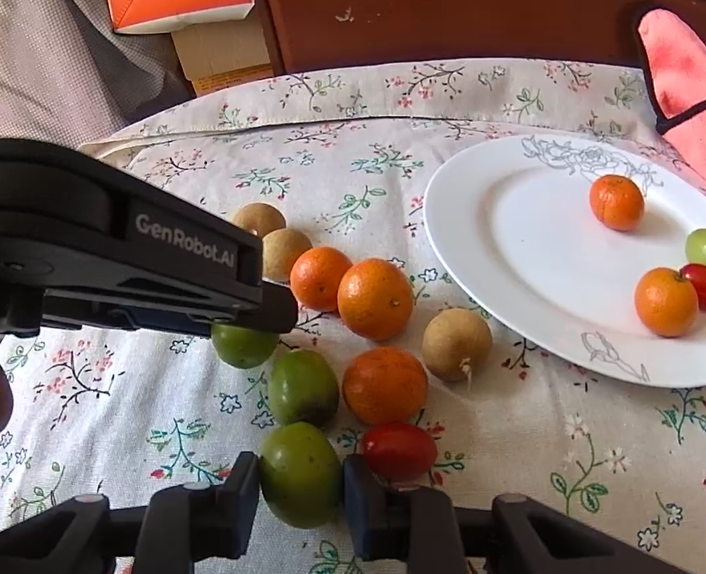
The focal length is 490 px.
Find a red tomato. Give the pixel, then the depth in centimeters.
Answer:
[399,449], 14.8 centimeters

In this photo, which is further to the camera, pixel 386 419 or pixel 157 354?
pixel 157 354

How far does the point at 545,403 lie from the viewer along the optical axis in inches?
7.12

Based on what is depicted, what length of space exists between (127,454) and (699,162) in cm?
43.3

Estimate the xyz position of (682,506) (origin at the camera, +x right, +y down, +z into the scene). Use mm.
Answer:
(128, 76, 142)

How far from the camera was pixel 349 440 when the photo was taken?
0.180 meters

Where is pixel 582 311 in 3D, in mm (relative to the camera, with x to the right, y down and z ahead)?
(106, 8, 209)

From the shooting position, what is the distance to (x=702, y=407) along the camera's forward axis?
0.172 metres

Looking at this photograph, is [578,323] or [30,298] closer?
[30,298]

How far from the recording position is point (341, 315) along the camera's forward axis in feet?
0.684

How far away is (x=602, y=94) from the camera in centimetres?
35.0

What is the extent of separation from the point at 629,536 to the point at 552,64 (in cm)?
34.7

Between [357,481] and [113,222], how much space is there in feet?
0.256

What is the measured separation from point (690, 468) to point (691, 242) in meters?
0.126

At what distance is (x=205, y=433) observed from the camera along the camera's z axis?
19.1 centimetres

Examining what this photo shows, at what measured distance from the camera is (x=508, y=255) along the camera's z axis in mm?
240

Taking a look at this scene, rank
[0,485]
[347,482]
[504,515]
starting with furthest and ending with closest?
[0,485] → [347,482] → [504,515]

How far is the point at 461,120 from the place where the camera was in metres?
0.374
